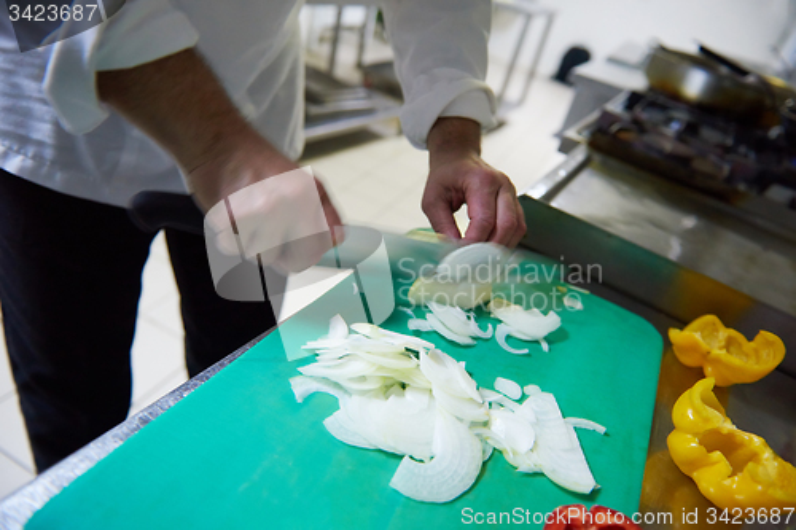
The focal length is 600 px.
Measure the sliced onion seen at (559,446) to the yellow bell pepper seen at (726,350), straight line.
~19.1 cm.
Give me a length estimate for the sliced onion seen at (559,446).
~7.3 cm.
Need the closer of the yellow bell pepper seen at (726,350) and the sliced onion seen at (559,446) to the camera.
The sliced onion.
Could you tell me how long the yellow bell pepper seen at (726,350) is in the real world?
~9.2 cm.
